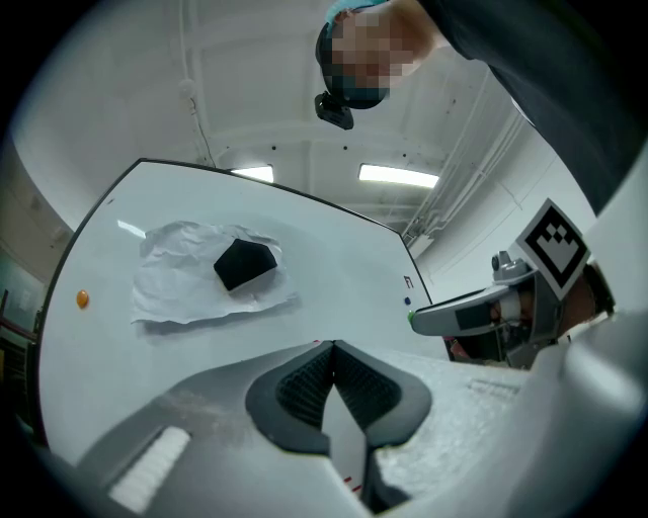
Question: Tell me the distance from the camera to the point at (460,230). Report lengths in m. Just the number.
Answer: 2.64

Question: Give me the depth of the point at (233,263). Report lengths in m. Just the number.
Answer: 0.24

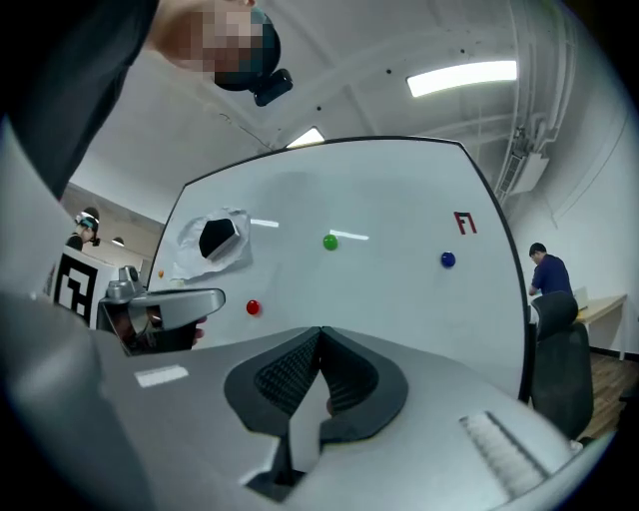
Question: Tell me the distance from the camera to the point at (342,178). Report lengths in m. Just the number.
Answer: 0.36

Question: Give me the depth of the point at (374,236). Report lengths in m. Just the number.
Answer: 0.29

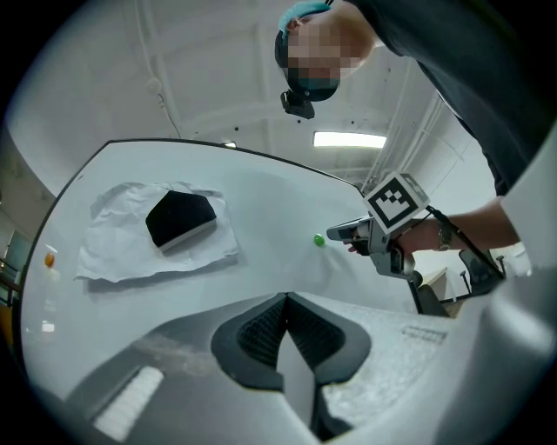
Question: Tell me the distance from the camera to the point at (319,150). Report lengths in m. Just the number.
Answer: 2.45

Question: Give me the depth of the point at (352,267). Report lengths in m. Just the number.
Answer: 0.31

